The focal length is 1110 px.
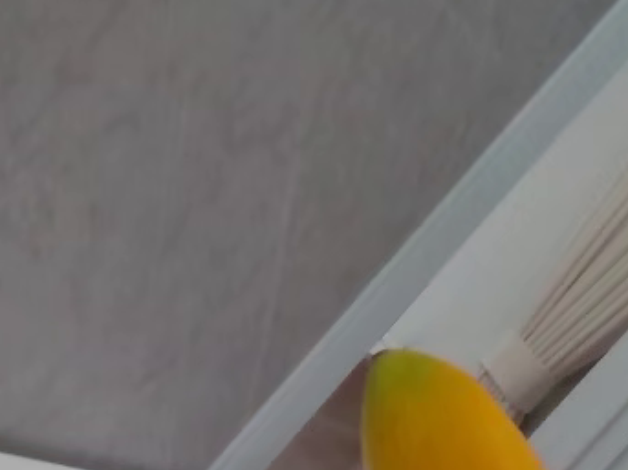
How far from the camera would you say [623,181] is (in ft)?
7.670

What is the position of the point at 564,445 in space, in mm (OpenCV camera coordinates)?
(366, 308, 1659)

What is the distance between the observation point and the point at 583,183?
2382 millimetres

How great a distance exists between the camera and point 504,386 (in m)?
2.295

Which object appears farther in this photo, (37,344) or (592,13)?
(592,13)

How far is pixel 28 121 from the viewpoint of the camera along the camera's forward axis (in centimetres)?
52.2

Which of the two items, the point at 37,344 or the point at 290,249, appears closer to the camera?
the point at 37,344

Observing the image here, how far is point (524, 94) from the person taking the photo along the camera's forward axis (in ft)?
2.572

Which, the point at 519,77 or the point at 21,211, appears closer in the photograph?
the point at 21,211

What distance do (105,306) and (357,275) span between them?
0.218 meters

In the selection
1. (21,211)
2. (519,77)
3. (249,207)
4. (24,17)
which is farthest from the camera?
(519,77)

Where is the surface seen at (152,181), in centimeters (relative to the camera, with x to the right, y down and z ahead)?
(-8.7, -2.9, 60.3)

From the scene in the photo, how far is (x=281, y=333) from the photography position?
786 mm

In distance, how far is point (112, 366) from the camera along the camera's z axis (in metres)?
0.684

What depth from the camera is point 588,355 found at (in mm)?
2250

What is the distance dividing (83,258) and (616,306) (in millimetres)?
1798

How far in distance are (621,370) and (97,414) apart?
1.126 meters

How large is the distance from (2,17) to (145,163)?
0.440 ft

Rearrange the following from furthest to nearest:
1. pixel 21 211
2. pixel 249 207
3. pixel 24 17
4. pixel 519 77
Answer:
pixel 519 77 → pixel 249 207 → pixel 21 211 → pixel 24 17

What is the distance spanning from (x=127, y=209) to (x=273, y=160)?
99 mm

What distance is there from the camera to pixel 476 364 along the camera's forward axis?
232.8 centimetres

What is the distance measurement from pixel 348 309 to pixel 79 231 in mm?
282

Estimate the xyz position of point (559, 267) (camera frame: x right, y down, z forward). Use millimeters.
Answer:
(507, 68, 2328)
